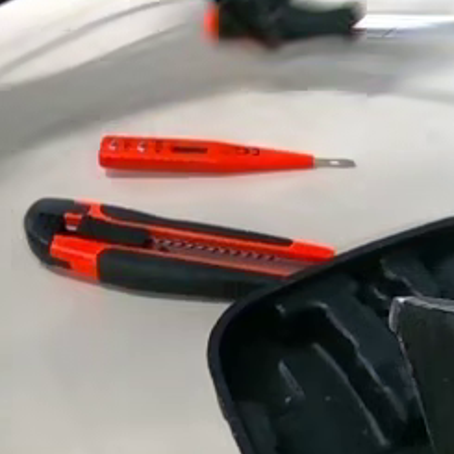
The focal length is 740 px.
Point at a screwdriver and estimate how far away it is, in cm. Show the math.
Location: (123, 151)
Edge pixels: (99, 152), (354, 163)
Apparent size = √((354 − 99)² + (163 − 152)²) = 255 px
True size ≈ 12.0 cm
Distance from the camera = focal length × true size / apparent size = 740 × 12.0 / 255 = 34.8 cm
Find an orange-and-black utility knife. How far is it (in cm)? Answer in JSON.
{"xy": [112, 243], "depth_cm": 30.9}
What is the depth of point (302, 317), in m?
0.263
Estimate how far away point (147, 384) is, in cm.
27.6
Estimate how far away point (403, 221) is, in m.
0.312
